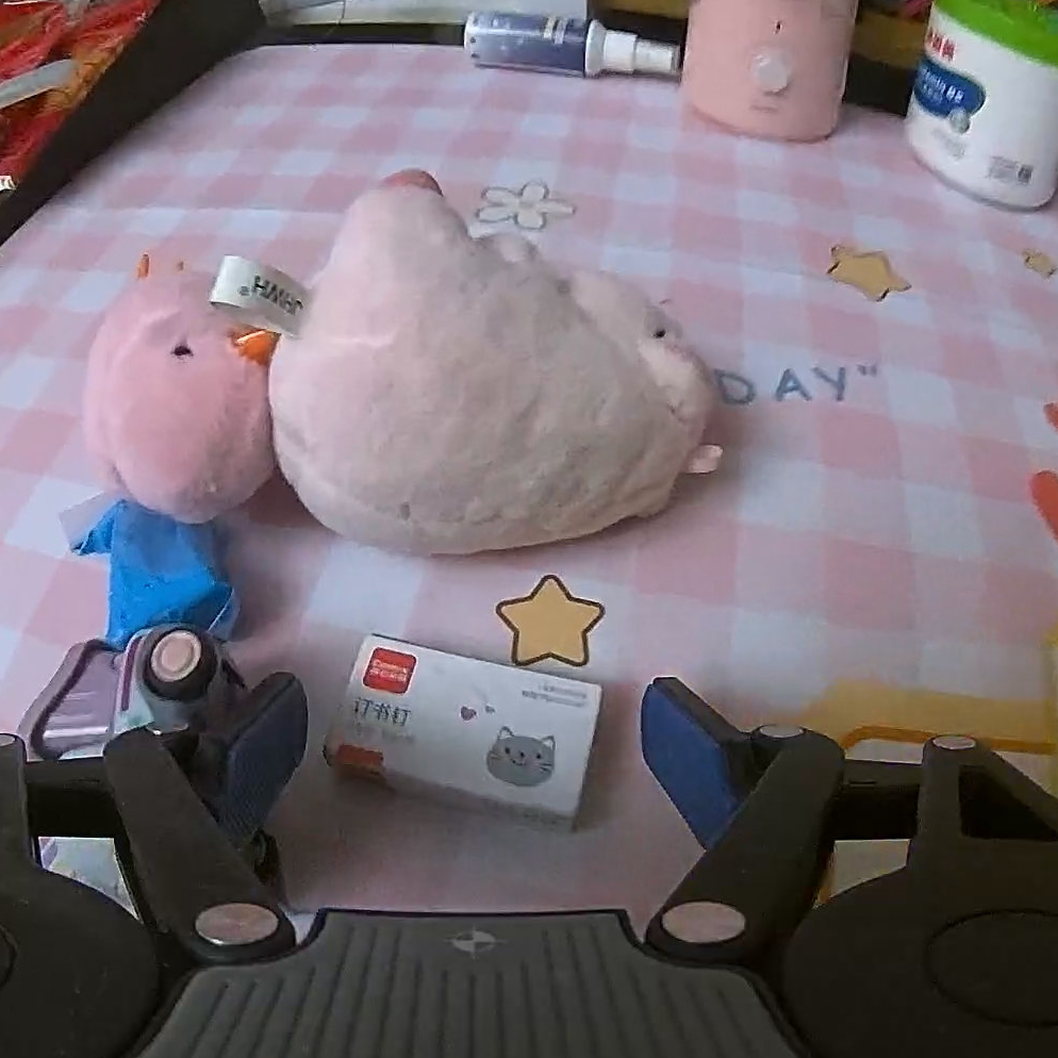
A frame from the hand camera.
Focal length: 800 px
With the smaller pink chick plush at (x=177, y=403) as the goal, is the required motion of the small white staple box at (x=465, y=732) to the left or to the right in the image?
left
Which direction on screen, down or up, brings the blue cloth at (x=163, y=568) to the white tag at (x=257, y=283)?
up
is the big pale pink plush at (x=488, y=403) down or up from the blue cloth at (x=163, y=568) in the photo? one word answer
up
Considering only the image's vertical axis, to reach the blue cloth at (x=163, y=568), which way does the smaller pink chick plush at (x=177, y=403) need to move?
down
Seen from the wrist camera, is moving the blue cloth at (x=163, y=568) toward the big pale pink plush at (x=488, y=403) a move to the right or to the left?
right
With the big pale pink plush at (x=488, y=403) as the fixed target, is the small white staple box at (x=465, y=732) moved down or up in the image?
up
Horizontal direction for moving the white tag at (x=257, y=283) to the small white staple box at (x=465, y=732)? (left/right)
right
